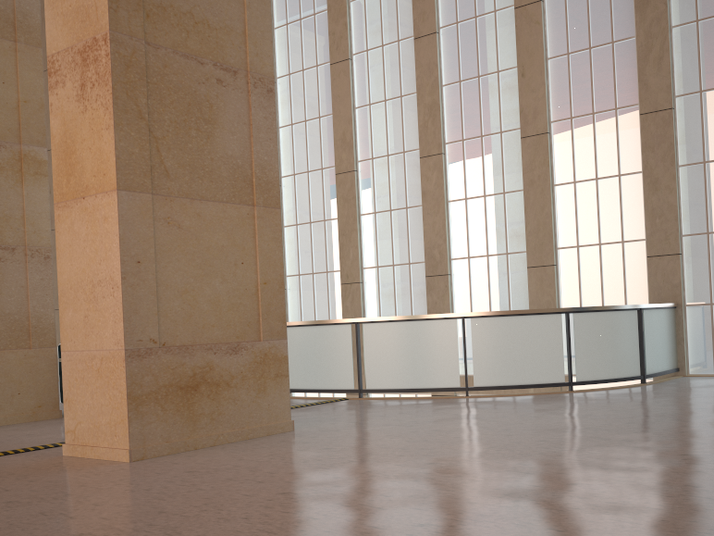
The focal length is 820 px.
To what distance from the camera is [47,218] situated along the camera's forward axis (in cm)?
1723

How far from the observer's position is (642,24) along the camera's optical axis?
20.3 meters

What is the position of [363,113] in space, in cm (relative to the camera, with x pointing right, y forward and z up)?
(20, 2590, 480)

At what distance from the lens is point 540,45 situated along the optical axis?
2197 centimetres

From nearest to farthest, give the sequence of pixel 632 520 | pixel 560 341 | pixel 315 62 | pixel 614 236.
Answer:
pixel 632 520
pixel 560 341
pixel 614 236
pixel 315 62

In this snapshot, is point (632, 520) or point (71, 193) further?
point (71, 193)

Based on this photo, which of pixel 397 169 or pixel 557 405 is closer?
pixel 557 405

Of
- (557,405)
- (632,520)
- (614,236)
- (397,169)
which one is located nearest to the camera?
(632,520)

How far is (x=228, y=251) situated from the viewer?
12.2 meters

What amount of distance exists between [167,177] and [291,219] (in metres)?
16.3

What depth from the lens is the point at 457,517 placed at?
662 cm

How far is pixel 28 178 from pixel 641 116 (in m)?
14.2

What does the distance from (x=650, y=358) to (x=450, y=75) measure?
10.3 meters

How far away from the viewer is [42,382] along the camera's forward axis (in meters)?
16.8

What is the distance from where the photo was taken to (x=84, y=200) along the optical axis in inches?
441

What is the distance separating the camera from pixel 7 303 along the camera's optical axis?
53.8 feet

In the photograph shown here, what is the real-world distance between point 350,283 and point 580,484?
1843 cm

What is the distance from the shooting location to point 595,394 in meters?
16.1

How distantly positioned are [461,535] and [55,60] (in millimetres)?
8947

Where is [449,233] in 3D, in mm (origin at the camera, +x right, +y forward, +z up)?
(2670, 23752, 984)

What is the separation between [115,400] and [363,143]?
16507mm

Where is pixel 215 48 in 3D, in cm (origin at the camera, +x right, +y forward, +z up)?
(-208, 1236, 322)
